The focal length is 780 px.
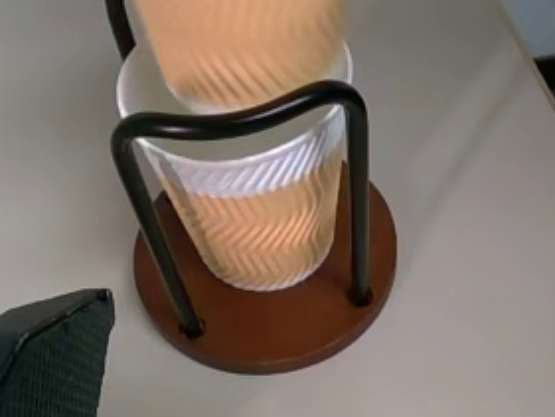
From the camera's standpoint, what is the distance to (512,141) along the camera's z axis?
1.105 feet

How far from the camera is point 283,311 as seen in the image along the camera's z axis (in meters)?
0.294

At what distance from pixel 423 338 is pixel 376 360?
0.020 meters

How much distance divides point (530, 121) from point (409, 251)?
0.282 feet

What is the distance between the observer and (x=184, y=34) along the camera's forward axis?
0.188 meters

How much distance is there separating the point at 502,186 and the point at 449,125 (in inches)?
1.54

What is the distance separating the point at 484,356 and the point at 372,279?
5.0 cm

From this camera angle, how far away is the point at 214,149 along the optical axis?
21.7 centimetres

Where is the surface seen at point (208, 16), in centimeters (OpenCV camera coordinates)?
(-1.6, -4.3, 18.0)

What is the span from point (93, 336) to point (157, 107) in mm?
144

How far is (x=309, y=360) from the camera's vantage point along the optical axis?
0.936 feet

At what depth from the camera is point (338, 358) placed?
0.945ft

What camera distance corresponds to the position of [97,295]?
100 mm

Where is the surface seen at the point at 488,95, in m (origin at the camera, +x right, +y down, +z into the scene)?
(0.095, -0.050, 0.352)

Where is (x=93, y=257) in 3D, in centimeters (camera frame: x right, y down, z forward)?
(-7.6, 2.1, 32.2)

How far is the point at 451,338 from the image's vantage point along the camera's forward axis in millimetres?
288

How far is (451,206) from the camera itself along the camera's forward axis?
0.322 meters

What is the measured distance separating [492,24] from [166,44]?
230mm
